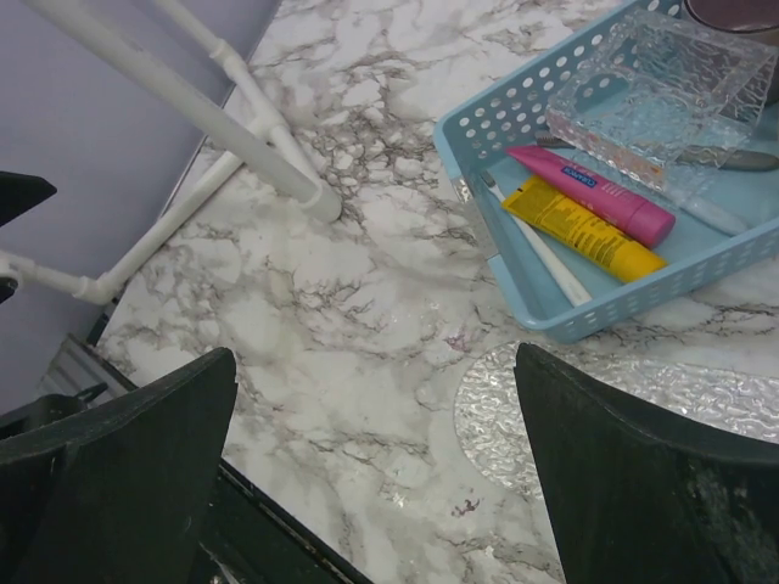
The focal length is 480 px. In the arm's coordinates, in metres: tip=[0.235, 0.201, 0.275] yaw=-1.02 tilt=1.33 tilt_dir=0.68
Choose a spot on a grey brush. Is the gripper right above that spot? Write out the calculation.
Grey brush: at (730, 159)
Spot straight below the gripper: (547, 446)
Error right in the picture ≈ 0.168 m
Error up in the picture ≈ 0.193 m
Picture right, in the arm's axes = (cos(yaw), sin(yaw)) = (cos(-1.02), sin(-1.02)) = (0.523, -0.852)
Picture up, in the arm's axes = (-sin(yaw), cos(yaw)) = (0.852, 0.523)
Move = error right × picture right + error up × picture up = 0.168 × (0.523, -0.852) + 0.193 × (0.852, 0.523) = (0.252, -0.042) m
Goal = tip + move = (0.235, 0.201) + (0.252, -0.042) = (0.487, 0.159) m
Distance to move = √(0.252² + (-0.042)²) = 0.255 m
Lined up (within 0.02 m)? 0.255 ≥ 0.02, so no
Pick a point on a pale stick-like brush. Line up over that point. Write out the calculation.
Pale stick-like brush: at (536, 243)
Spot straight below the gripper: (547, 446)
Error right in the picture ≈ 0.017 m (measured parallel to the ground, though from here the point appears left of the landing spot)
Error up in the picture ≈ 0.165 m
Picture right, in the arm's axes = (cos(yaw), sin(yaw)) = (cos(-1.02), sin(-1.02)) = (0.523, -0.852)
Picture up, in the arm's axes = (-sin(yaw), cos(yaw)) = (0.852, 0.523)
Move = error right × picture right + error up × picture up = 0.017 × (0.523, -0.852) + 0.165 × (0.852, 0.523) = (0.149, 0.072) m
Goal = tip + move = (0.235, 0.201) + (0.149, 0.072) = (0.384, 0.273) m
Distance to move = √(0.149² + 0.072²) = 0.165 m
Lined up to begin with (within 0.02 m)? 0.165 ≥ 0.02, so no
